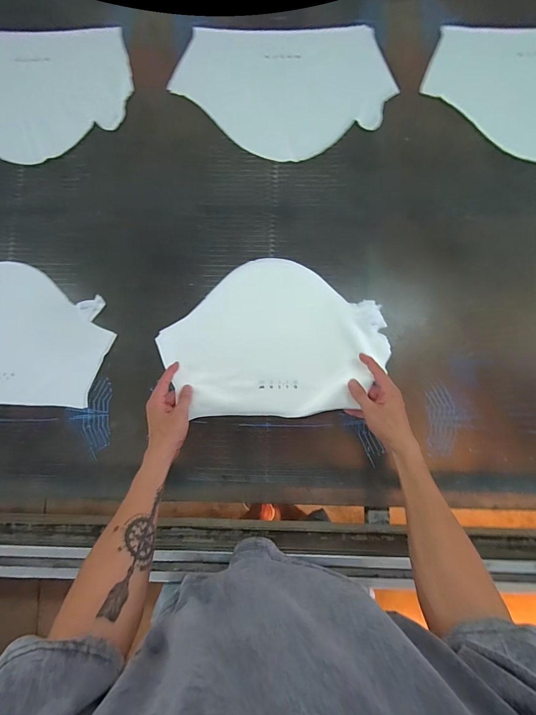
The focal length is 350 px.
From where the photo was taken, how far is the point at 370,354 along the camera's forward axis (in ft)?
2.07

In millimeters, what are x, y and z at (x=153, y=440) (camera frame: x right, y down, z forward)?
(-181, 131, 558)

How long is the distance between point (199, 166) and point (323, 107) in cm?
27.3

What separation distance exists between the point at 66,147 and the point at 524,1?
930 millimetres

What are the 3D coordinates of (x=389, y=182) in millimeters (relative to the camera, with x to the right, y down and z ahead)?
(226, -326, 656)

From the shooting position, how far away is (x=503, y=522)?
1317 millimetres

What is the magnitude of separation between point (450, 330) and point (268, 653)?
56.9cm

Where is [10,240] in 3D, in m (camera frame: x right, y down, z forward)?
(-0.518, -0.234, 0.708)

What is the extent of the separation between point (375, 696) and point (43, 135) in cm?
98.7

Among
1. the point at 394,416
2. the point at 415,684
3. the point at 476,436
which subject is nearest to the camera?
the point at 415,684

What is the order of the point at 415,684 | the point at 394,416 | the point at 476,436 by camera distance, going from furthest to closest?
the point at 476,436, the point at 394,416, the point at 415,684

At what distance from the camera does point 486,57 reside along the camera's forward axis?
68.7 centimetres

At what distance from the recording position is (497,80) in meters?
0.69

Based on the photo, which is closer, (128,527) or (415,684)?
(415,684)

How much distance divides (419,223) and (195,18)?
631 mm

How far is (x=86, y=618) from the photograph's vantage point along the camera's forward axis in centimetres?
35.6

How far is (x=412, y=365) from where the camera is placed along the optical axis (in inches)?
25.35

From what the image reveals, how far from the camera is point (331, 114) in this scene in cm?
69.3

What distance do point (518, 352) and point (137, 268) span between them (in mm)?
723

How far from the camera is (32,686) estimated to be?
28.2 cm

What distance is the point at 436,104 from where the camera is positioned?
68.1 cm

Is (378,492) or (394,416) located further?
(378,492)

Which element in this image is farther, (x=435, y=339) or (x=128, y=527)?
(x=435, y=339)
